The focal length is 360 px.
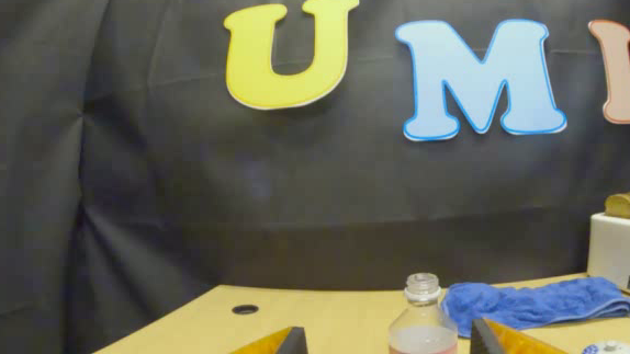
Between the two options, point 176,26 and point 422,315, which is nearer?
point 422,315

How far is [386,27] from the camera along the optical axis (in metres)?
0.758

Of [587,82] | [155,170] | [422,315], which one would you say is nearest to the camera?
[422,315]

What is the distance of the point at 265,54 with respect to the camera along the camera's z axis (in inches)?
32.24

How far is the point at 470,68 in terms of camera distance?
0.714 m

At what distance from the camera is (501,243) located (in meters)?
0.698

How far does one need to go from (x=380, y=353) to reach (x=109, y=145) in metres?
0.939

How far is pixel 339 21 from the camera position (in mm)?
782

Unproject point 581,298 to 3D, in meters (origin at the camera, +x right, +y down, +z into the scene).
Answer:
(0.462, 0.254, 0.457)

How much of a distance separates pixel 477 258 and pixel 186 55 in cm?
94.7

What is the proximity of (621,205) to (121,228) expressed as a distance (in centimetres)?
127.4

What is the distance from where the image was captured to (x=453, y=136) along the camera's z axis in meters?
0.724

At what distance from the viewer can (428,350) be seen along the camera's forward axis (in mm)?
255

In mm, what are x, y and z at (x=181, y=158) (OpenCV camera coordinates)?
(-347, -54, 863)

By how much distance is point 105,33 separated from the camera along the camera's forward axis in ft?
3.114

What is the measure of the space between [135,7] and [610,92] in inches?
56.59

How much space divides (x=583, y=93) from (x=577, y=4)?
313mm

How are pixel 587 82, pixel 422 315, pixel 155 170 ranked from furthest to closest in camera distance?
pixel 155 170
pixel 587 82
pixel 422 315

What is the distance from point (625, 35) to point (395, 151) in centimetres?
78.1

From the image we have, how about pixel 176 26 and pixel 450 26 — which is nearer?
pixel 450 26

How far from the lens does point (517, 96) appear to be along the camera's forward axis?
2.253 feet

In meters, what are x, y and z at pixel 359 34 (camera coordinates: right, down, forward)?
(0.095, -0.388, 0.772)

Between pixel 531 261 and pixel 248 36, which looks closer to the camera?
pixel 531 261
